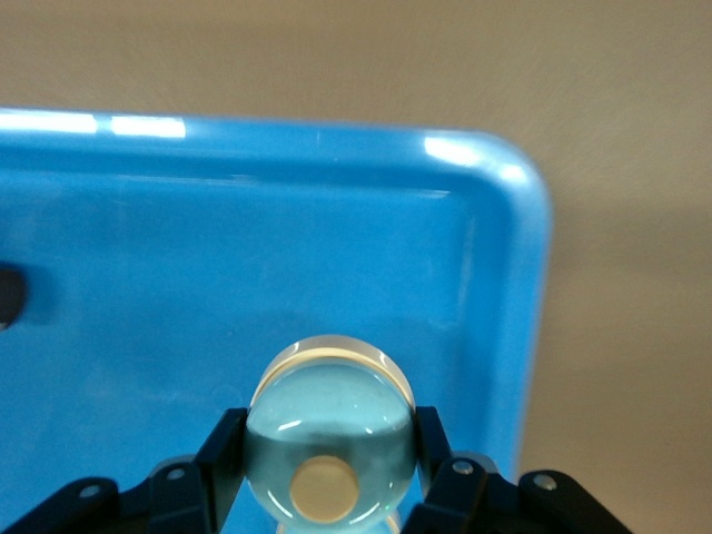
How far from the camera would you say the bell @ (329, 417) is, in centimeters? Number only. 13.1
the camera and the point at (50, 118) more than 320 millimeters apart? no
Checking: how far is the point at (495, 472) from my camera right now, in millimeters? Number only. 127
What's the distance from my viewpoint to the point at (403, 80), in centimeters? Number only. 18.8
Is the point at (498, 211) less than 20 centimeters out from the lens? yes
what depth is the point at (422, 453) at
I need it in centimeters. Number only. 13.3
